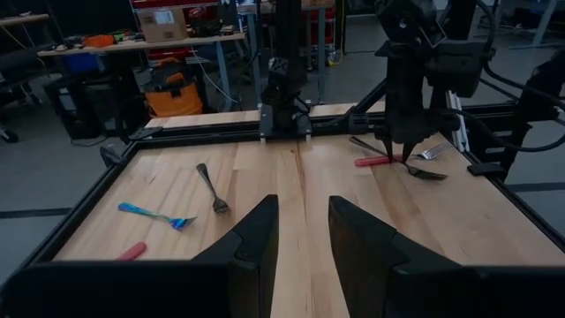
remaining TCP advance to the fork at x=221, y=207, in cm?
Approx. 34.1 centimeters
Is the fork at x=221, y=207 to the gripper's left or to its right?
Left
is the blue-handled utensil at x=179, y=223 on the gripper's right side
No
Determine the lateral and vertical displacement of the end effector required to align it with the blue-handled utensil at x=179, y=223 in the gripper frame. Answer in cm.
Left by 18.3 centimeters; down by 20.0 centimeters
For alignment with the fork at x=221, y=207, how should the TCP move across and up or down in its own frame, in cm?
Left by 12.1 centimeters; down by 18.7 centimeters
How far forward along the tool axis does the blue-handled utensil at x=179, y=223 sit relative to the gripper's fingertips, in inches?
Approx. 12.1 inches
